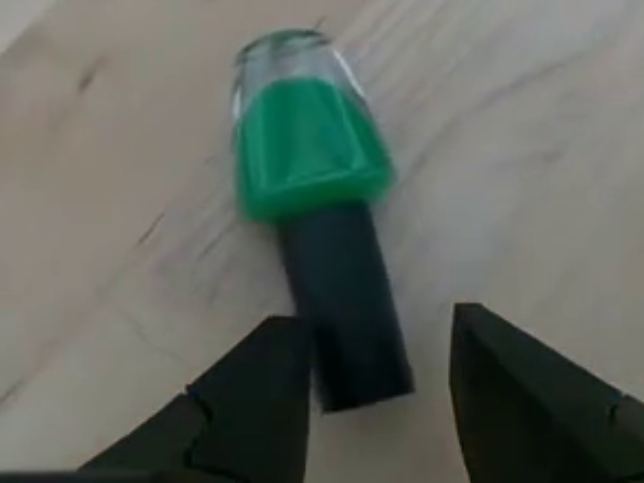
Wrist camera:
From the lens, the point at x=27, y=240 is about 12.3 centimetres away.
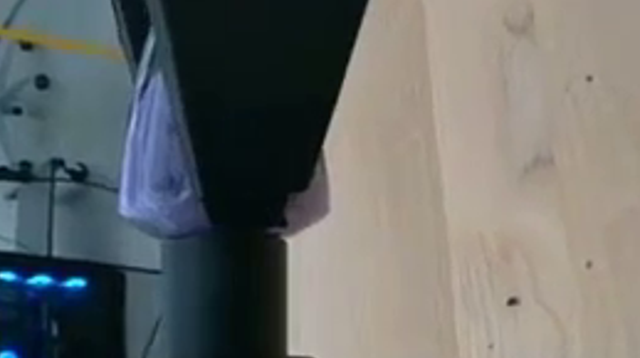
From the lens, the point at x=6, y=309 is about 230.2 centimetres away.
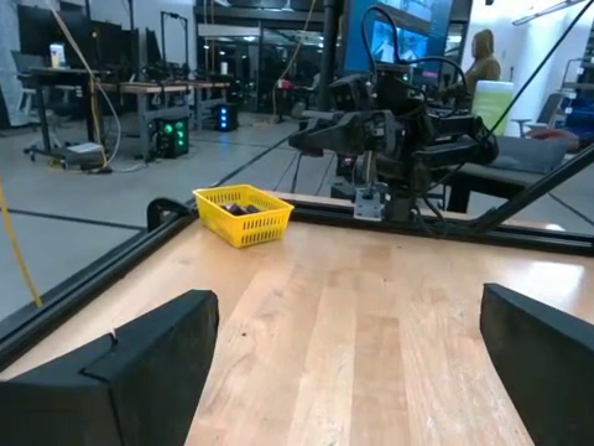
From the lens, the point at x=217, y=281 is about 52.0 centimetres away.
